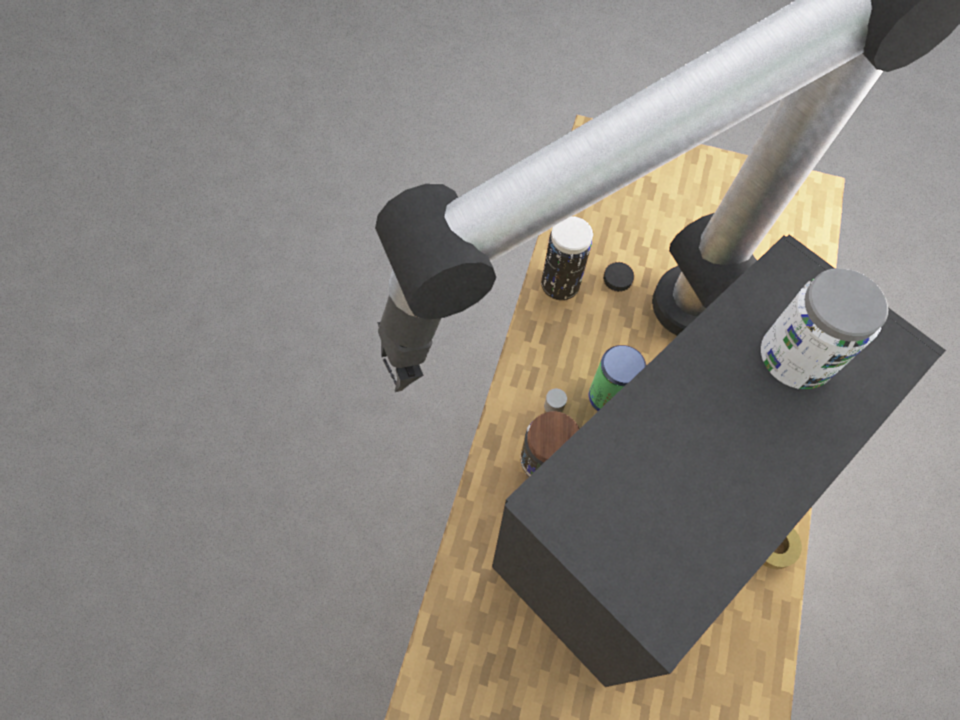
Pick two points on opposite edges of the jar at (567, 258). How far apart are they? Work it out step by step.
Physical size: about 6.1 cm
Edge pixels: (546, 254), (586, 262)
Size in pixels = sqrt((586 - 546)^2 + (262 - 254)^2) = 41 px
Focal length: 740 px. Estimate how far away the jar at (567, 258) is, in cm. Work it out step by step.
Distance = focal length * physical size / size in pixels = 740 * 6.1 / 41 = 110.1 cm
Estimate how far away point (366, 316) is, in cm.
198.6
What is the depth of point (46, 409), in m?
1.85
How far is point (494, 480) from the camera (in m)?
1.11
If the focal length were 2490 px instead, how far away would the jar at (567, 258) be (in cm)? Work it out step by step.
Distance = focal length * physical size / size in pixels = 2490 * 6.1 / 41 = 370.5 cm
